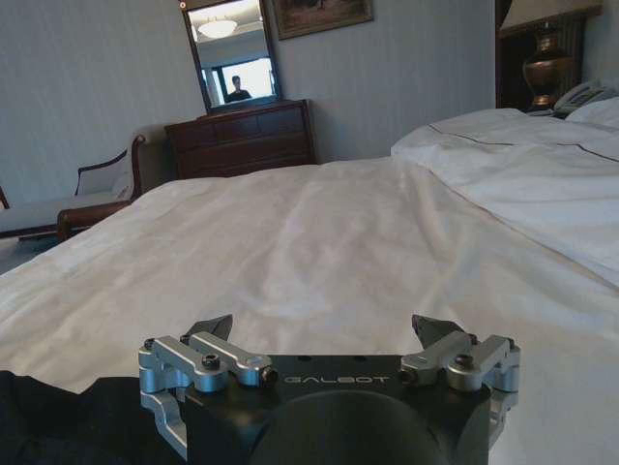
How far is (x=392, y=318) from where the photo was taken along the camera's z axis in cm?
42.7

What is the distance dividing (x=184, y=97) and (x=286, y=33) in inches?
41.42

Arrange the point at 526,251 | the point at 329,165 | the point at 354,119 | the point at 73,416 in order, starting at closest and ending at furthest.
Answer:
1. the point at 73,416
2. the point at 526,251
3. the point at 329,165
4. the point at 354,119

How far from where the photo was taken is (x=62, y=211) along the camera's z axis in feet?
5.744

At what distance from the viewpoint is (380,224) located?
2.260 ft

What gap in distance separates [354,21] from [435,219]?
115.29 inches

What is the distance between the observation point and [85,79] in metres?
3.371

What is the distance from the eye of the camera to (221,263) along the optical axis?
65.0 cm

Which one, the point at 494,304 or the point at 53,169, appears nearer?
the point at 494,304

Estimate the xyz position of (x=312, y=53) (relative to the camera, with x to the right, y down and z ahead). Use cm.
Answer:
(6.5, -152.5, 315.6)

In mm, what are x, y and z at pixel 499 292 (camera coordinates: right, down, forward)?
(220, 64, 427)

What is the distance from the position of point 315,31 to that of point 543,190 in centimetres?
303.3

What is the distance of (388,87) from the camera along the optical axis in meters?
3.195

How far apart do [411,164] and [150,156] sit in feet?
8.007

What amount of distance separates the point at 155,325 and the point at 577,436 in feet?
1.505

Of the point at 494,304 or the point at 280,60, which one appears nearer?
the point at 494,304

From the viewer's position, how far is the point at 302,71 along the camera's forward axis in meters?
3.210

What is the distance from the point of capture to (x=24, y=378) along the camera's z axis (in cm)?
37.8

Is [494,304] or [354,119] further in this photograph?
[354,119]

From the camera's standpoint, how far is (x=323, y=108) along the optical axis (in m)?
3.294

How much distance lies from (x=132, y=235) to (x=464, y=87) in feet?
10.206

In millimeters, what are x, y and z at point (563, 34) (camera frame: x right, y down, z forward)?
(1286, -1004, 1869)

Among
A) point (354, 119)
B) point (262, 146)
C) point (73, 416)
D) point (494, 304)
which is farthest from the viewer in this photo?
point (354, 119)
